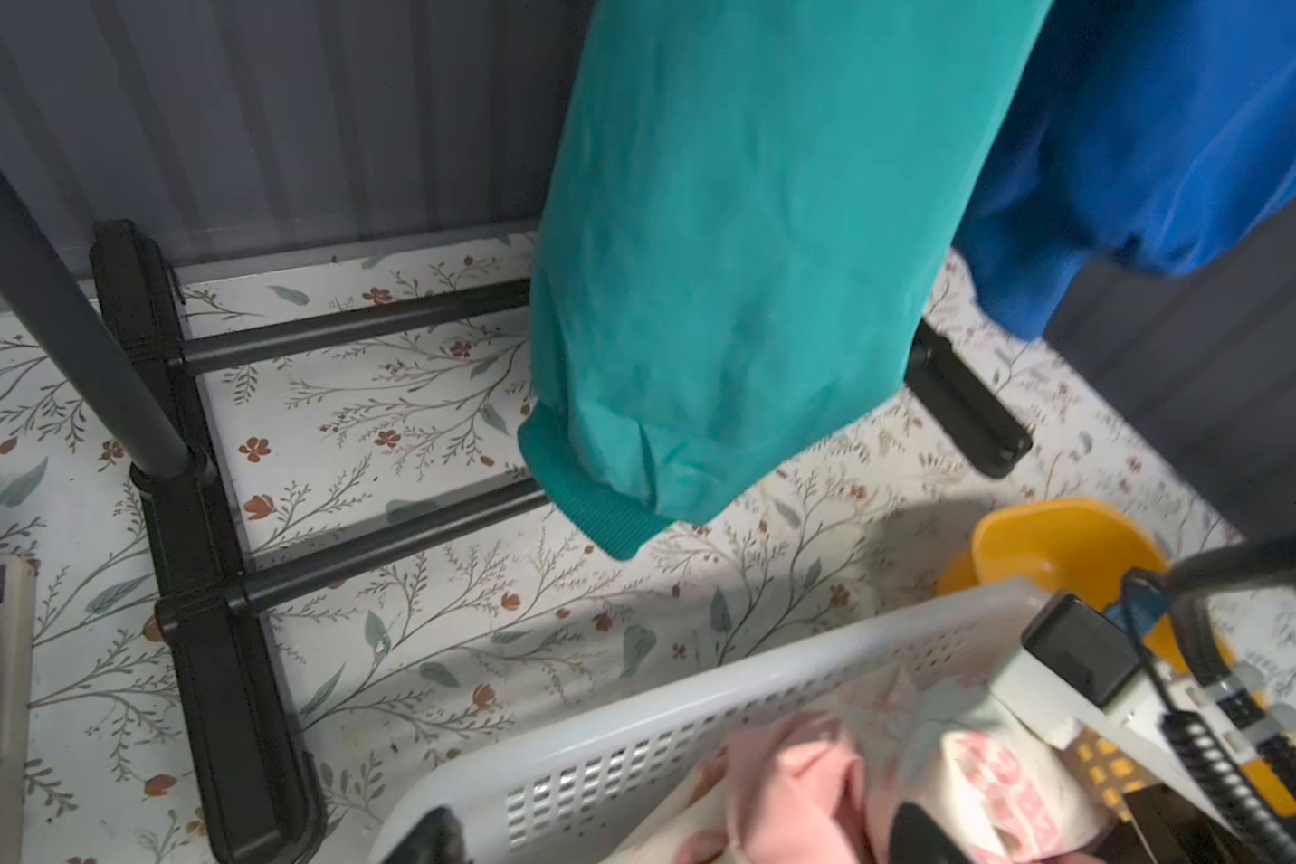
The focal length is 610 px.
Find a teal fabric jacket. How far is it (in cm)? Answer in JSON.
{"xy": [793, 90], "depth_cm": 12.0}
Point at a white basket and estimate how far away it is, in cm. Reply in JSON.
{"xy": [552, 794], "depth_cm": 22.6}
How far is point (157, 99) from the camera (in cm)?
37.3
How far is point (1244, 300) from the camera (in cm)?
55.9
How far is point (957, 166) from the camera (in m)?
0.128
